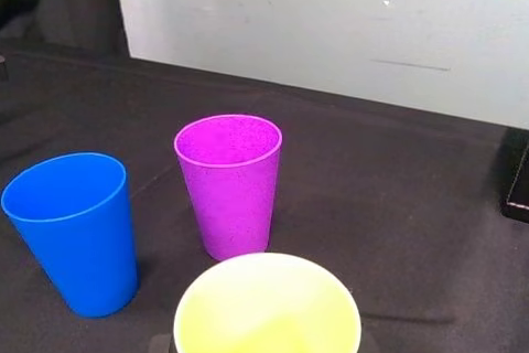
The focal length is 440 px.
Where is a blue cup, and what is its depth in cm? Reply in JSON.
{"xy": [76, 231], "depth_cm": 21.0}
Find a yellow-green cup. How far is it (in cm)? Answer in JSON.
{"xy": [265, 344], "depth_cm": 18.3}
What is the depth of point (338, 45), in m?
0.73
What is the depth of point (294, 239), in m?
0.30
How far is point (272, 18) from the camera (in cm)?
78.0
